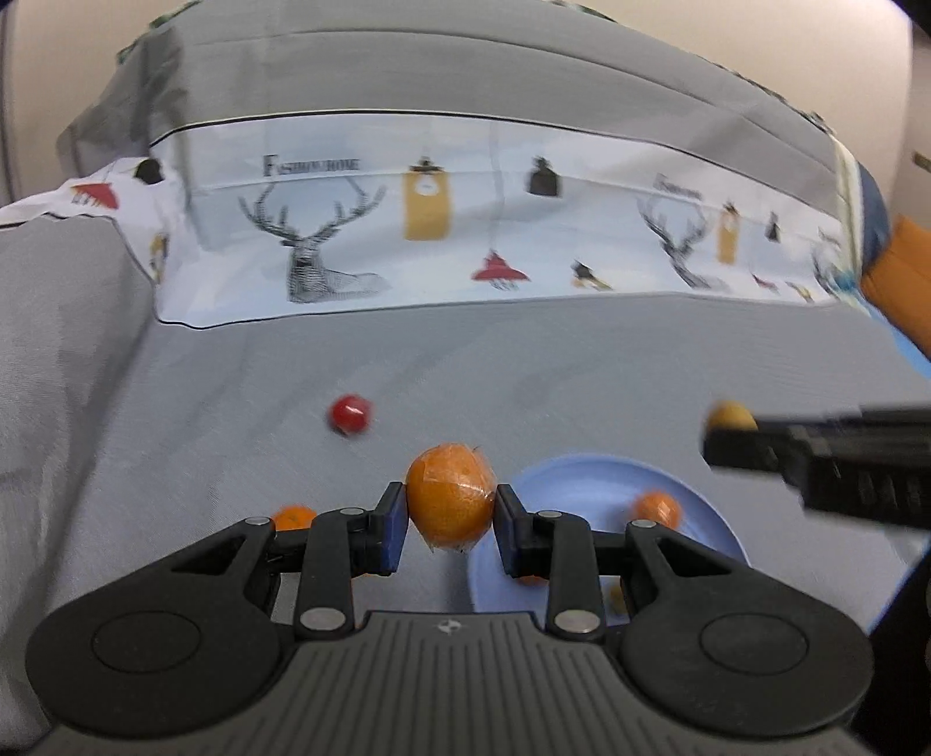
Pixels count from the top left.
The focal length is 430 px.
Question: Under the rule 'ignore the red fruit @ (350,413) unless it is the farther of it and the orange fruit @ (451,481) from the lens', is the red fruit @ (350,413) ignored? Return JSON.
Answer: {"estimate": "no"}

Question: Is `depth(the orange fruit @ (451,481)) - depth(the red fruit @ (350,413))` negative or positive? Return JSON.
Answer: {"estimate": "negative"}

